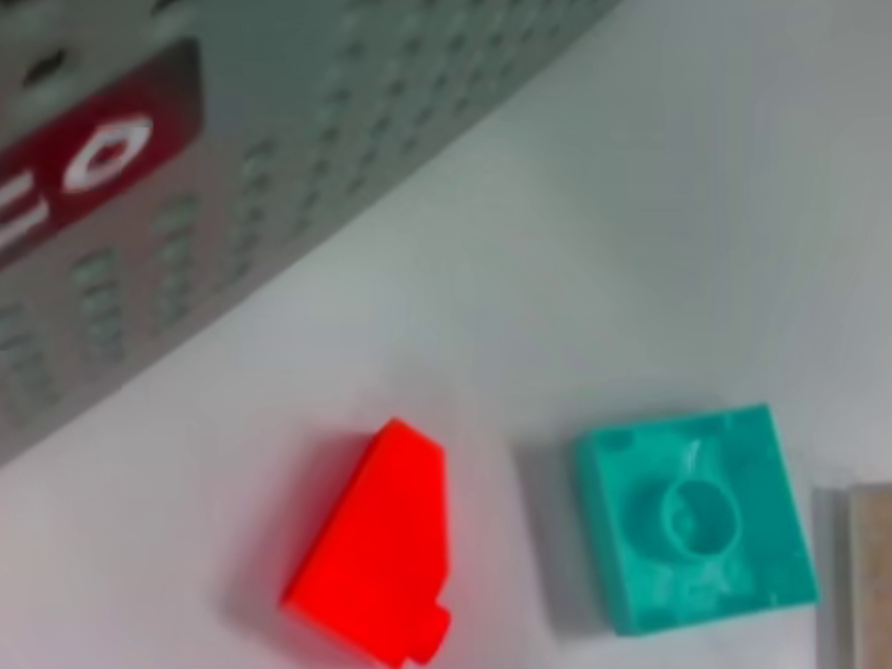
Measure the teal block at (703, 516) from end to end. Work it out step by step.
Actual size ≈ 3.3 cm
Endpoints: (589, 537), (793, 500)
Size in the image = sqrt((793 - 589)^2 + (537 - 500)^2) = 207 px
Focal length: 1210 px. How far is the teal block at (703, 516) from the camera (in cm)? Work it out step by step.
Distance from the camera = focal length * actual size / size in the image = 1210 * 3.3 / 207 = 19.3 cm
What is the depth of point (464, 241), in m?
0.210
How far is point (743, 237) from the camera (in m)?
0.219
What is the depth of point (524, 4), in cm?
15.4
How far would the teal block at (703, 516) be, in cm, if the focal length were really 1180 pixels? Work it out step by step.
Distance from the camera = focal length * actual size / size in the image = 1180 * 3.3 / 207 = 18.8 cm
